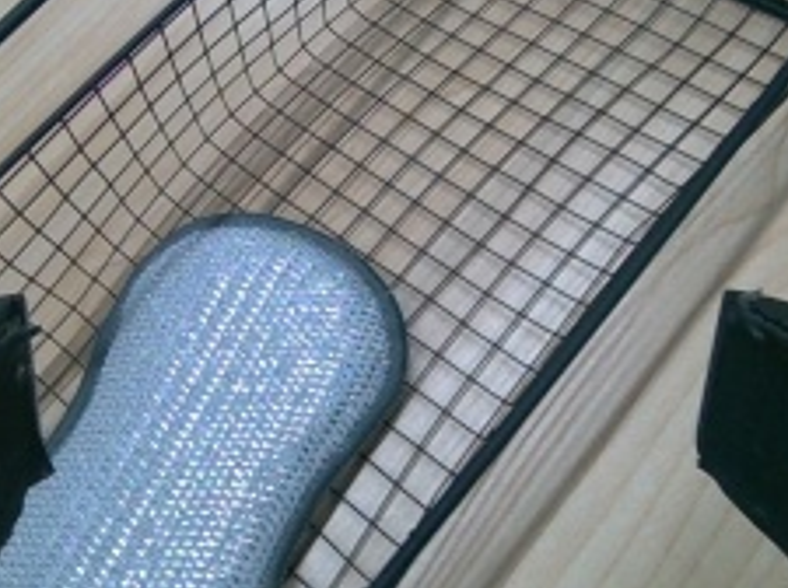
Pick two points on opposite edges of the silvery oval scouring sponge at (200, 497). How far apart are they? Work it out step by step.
Real size: about 7.8 cm
Opposite edges: (65, 430), (291, 542)
Apparent size = sqrt((291 - 65)^2 + (542 - 430)^2) = 252 px
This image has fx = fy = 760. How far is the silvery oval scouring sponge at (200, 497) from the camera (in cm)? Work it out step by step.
Depth = focal length * real size / apparent size = 760 * 7.8 / 252 = 23.5 cm
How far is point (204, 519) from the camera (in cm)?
21.7
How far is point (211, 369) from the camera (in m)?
0.23
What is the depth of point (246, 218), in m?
0.25
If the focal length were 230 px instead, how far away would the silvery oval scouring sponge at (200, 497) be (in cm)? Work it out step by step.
Depth = focal length * real size / apparent size = 230 * 7.8 / 252 = 7.1 cm
